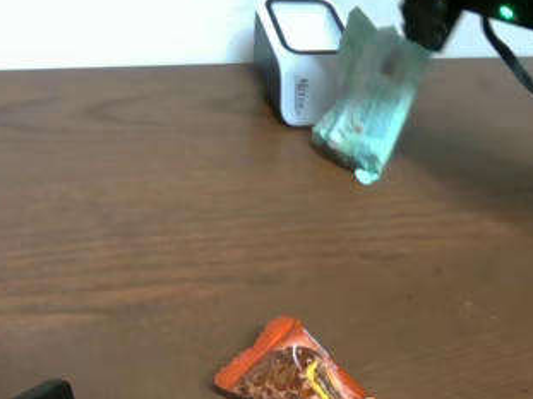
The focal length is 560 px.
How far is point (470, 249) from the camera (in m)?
0.415
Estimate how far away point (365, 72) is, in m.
0.457
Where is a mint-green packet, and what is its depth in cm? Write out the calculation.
Location: (383, 60)
Edges: (344, 164), (392, 28)
Size in pixels = sqrt((392 - 344)**2 + (164 - 28)**2) = 144 px
Actual size ~ 11.7 cm
Distance from the camera = focal length * actual size / size in pixels = 560 * 11.7 / 144 = 45.5 cm
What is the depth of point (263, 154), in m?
0.481
